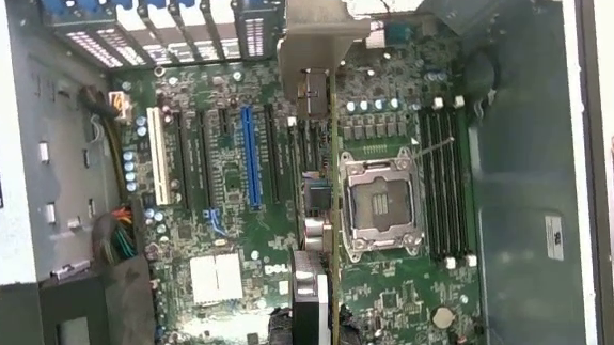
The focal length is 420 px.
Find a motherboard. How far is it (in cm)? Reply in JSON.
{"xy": [221, 157], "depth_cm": 38.5}
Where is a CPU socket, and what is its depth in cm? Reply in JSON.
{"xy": [382, 212], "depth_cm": 39.4}
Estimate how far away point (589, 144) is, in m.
0.251
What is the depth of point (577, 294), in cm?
26.3
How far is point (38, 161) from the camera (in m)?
0.254
